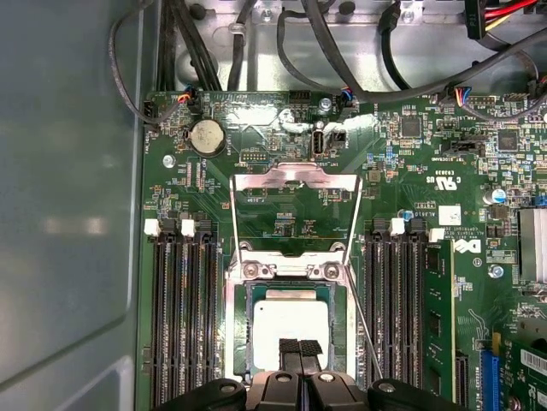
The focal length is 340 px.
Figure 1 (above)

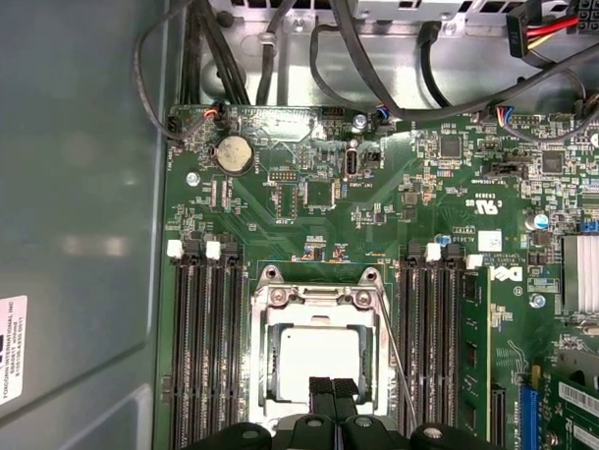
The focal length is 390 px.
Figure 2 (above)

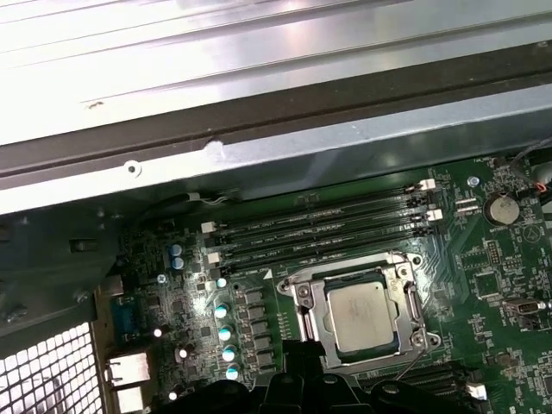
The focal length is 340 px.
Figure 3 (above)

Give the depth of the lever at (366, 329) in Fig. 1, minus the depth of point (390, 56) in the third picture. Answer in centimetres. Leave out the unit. -8.4
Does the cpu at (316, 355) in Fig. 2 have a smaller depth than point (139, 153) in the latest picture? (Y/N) N.
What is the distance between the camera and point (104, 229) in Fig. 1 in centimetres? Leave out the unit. 16.7
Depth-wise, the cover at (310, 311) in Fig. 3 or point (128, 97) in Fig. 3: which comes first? cover at (310, 311) in Fig. 3
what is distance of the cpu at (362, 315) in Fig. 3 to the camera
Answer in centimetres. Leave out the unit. 22.7
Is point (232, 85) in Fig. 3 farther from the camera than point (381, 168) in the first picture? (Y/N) Y.
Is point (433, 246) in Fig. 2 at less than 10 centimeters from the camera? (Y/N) N.
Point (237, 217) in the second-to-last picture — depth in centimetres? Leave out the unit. 22.1
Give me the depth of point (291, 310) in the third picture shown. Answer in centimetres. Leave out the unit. 23.5
